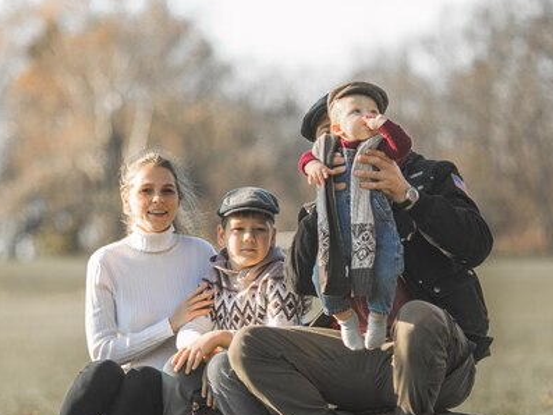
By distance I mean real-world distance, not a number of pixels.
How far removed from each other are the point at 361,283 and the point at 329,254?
18 cm

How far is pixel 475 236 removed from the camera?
11023 millimetres

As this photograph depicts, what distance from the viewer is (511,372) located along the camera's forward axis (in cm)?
3716

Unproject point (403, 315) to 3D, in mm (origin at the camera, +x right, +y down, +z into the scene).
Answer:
(540, 460, 11079)

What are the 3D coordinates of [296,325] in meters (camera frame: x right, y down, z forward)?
(0.09, 0.55, 12.07)

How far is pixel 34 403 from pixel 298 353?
1833cm

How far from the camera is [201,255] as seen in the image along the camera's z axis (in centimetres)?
1334

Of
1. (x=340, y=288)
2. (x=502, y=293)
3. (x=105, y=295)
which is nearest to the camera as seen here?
(x=340, y=288)

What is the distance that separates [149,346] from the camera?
1272cm

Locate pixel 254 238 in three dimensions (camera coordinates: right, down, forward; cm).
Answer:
(-10, 15, 1216)

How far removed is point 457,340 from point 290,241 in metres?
1.30

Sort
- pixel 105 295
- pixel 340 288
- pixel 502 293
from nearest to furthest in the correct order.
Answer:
pixel 340 288 < pixel 105 295 < pixel 502 293

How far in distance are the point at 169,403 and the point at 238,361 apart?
42.7 inches

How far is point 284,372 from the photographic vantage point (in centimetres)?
1149

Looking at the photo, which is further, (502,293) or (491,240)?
(502,293)

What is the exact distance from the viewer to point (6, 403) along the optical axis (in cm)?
3008

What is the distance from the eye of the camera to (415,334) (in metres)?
10.9

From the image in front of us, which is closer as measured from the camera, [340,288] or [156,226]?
[340,288]

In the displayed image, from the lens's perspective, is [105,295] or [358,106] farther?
[105,295]

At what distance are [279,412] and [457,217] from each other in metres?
1.28

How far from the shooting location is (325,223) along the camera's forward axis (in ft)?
35.3

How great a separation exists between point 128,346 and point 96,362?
497 millimetres

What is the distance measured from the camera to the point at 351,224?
10722mm
